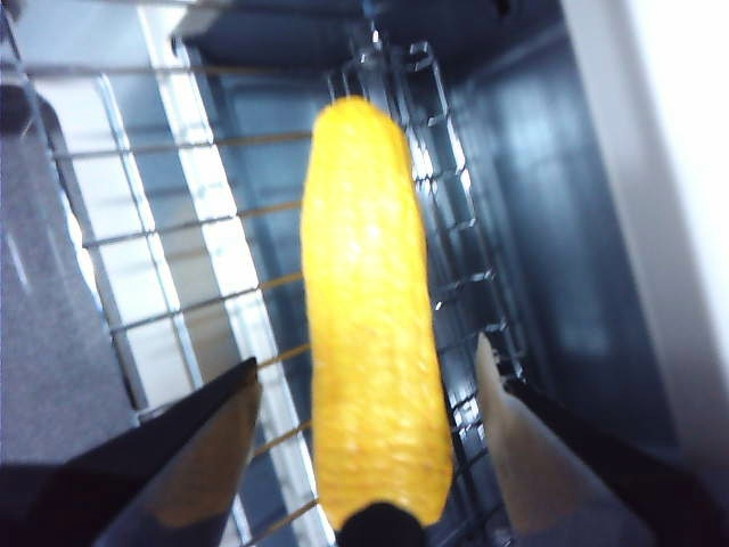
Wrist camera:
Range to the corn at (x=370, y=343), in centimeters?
~13.2 cm
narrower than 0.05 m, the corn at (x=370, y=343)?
yes
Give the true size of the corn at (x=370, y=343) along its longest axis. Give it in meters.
~0.108 m
